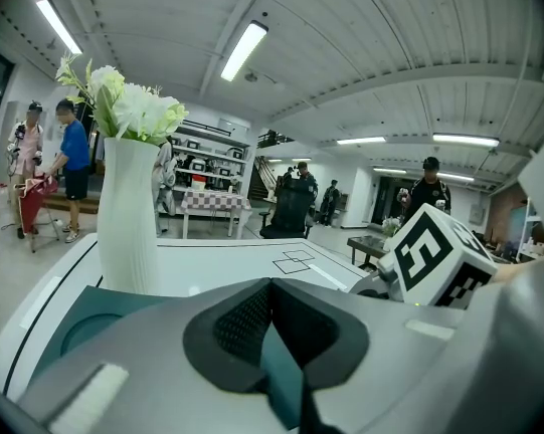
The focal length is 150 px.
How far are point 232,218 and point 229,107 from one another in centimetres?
284.3

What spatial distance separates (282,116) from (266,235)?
10.416ft

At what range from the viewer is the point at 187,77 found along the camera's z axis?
83.62 inches

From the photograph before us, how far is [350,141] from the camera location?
3.098 m

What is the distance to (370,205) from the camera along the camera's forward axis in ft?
17.807

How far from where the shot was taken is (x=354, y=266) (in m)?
0.492

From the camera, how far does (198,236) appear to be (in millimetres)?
2325

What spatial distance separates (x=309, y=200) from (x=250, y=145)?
7.576ft

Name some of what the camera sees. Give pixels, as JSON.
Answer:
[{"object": "teal box", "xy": [86, 330]}]

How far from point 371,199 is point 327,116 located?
3960 millimetres

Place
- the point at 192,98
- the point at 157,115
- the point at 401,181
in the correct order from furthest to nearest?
the point at 401,181, the point at 192,98, the point at 157,115

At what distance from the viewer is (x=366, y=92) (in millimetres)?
1659

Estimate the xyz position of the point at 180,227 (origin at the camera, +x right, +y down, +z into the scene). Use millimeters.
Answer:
(-1624, 204, 2464)

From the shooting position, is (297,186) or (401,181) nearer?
(297,186)

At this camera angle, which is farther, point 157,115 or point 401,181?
point 401,181

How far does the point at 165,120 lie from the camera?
0.439ft

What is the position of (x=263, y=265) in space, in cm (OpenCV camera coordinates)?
(-2.2, 13.5, 41.0)

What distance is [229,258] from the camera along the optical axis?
0.406 metres
